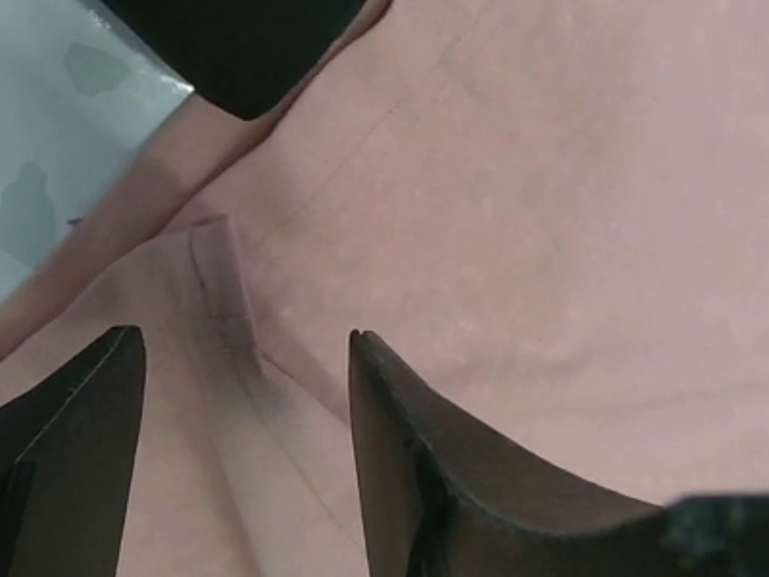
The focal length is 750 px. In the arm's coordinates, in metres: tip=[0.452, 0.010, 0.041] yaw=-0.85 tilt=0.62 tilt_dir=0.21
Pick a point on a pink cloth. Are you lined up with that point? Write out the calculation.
Pink cloth: pixel (587, 175)
Going straight down, the gripper lands at: (206, 288)
Error right in the image ≈ 0.107 m
Error up in the image ≈ 0.019 m
Image right, in the arm's axes = (cos(yaw), sin(yaw)) = (cos(-0.85), sin(-0.85)) = (0.660, -0.751)
Image up, in the arm's axes = (-sin(yaw), cos(yaw)) = (0.751, 0.660)
Move = error right × image right + error up × image up = 0.107 × (0.660, -0.751) + 0.019 × (0.751, 0.660) = (0.085, -0.068) m
Goal = tip + move = (0.452, 0.010) + (0.085, -0.068) = (0.537, -0.058) m
Length of the move = √(0.085² + (-0.068)²) = 0.109 m
Lined up (within 0.02 m)? 0.109 ≥ 0.02, so no
